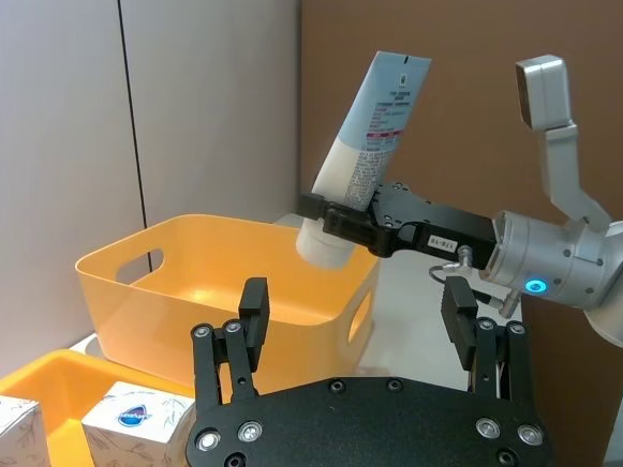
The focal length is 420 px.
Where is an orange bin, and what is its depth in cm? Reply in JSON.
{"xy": [144, 317], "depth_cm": 40.3}
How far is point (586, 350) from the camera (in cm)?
80.6
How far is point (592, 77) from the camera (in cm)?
69.6
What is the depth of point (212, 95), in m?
0.669
